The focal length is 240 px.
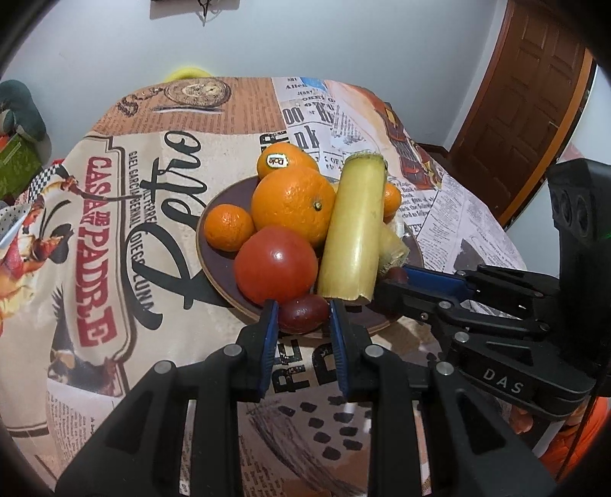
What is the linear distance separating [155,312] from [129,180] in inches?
7.27

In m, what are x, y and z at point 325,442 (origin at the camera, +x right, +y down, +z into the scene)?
(0.012, 0.119, 0.106)

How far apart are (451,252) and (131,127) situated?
0.468 meters

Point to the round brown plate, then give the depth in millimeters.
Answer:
[214, 268], 146 millimeters

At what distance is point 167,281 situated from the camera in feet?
0.499

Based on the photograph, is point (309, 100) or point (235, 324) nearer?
point (235, 324)

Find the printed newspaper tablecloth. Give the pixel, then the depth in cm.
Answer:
[115, 268], 14.8 cm

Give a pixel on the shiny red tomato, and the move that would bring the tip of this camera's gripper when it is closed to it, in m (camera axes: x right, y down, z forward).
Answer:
(275, 264), offset (-0.016, -0.025, -0.008)

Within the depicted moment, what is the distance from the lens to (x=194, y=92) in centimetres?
32.8

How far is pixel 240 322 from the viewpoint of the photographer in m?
0.151

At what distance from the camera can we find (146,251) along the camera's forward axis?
0.537ft

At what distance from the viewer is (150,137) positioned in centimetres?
25.4

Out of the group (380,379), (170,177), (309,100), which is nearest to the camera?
(380,379)

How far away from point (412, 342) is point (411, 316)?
5.6 centimetres

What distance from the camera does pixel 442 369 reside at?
0.063m

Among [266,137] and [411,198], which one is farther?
[266,137]

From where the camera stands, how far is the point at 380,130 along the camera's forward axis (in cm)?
34.6

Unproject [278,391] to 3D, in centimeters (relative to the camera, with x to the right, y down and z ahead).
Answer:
(-1.8, 9.1, 12.7)

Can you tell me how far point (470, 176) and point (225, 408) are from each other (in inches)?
88.22

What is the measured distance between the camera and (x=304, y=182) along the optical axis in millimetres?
157
